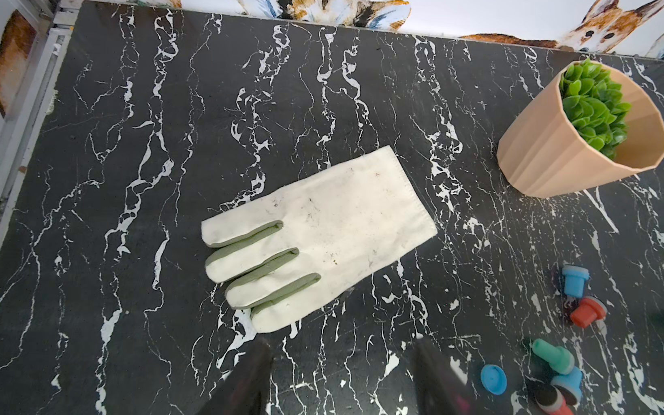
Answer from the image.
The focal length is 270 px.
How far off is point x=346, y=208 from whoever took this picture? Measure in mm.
Close to 331mm.
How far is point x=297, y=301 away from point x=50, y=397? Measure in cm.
Close to 22.1cm.
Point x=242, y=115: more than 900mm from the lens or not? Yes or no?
No.
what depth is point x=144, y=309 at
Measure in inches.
Depth: 11.1in.
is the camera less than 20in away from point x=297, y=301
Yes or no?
Yes.
